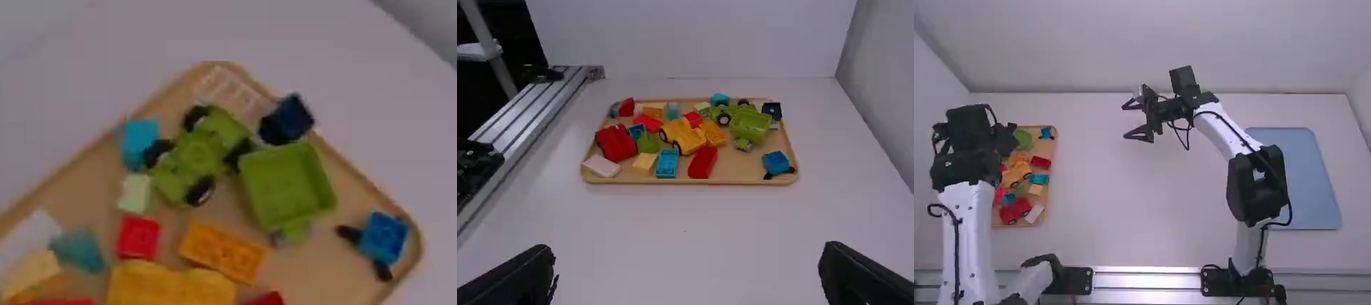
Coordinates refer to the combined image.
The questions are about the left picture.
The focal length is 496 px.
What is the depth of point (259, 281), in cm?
40.6
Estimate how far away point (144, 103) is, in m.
0.450
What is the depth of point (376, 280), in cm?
40.9
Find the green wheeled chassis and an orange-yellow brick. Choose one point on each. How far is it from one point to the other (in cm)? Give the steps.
Green wheeled chassis: at (199, 158), depth ≈ 41.7 cm
Orange-yellow brick: at (224, 251), depth ≈ 39.4 cm
Offset across the image ≈ 7.9 cm
Depth offset = 41.7 − 39.4 = 2.3 cm
Total distance = √(offset across the image² + depth offset²) = √(7.9² + 2.3²) = 8.2 cm
